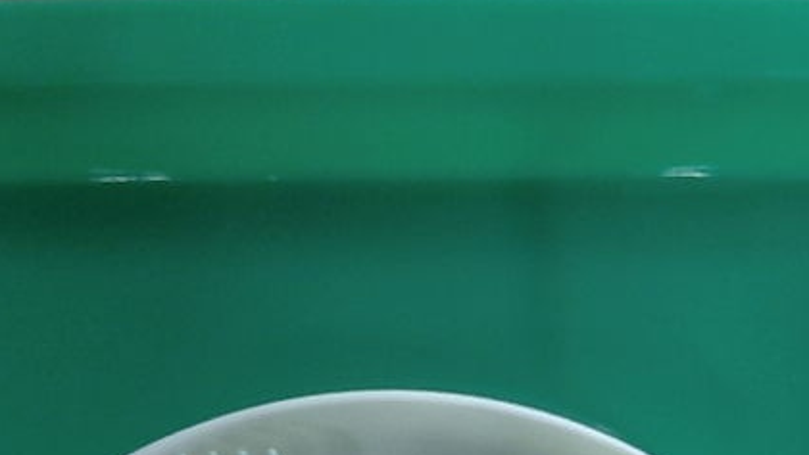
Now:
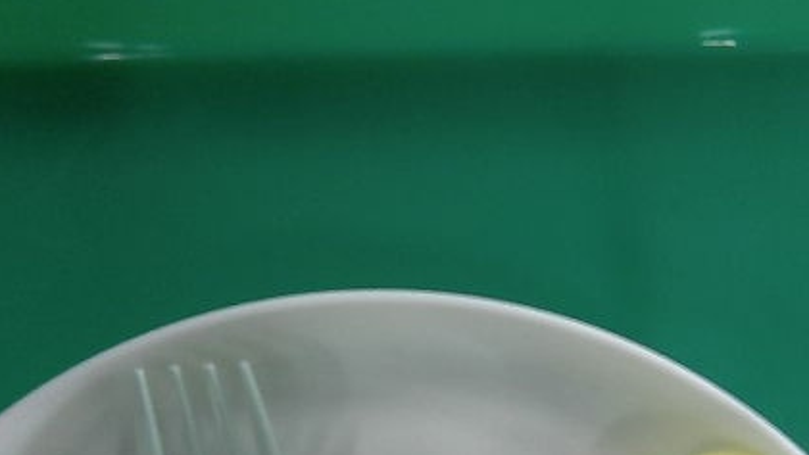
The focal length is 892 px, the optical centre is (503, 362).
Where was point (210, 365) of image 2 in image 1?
[243, 452]
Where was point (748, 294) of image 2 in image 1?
[710, 386]
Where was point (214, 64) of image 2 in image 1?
[248, 185]
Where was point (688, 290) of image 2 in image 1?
[659, 382]
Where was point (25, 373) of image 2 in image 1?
[77, 451]
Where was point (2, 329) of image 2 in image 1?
[57, 412]
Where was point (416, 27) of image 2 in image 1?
[424, 159]
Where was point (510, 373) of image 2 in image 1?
out of view
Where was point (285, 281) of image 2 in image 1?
[307, 372]
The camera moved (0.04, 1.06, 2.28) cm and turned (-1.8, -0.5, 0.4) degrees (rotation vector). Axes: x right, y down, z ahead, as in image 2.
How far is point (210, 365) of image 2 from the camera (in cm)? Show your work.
Same point in image 1: (243, 452)
Lens distortion: small
Corrected for the turn = (243, 452) rotated by (1.8, 0.5, -0.4) degrees = (253, 425)
Parallax in y = 425 − 365 = 60 px
Pixels from centre = 425 − 362 = 63 px
Depth = (focal length × move down − pixels from centre × move ahead) ÷ parallax = (892 × 1.06 − 63 × 2.28) ÷ 60 = (945.52 − 143.64) ÷ 60 = 801.88 ÷ 60 = 13.4 cm
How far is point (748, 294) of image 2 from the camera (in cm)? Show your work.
Same point in image 1: (710, 386)
Lens distortion: small
Corrected for the turn = (710, 386) rotated by (1.8, 0.5, -0.4) degrees = (718, 357)
Parallax in y = 357 − 294 = 63 px
Pixels from centre = 357 − 362 = -5 px
Depth = (focal length × move down − pixels from centre × move ahead) ÷ parallax = (892 × 1.06 − (-5) × 2.28) ÷ 63 = (945.52 − (-11.4)) ÷ 63 = 956.92 ÷ 63 = 15.2 cm
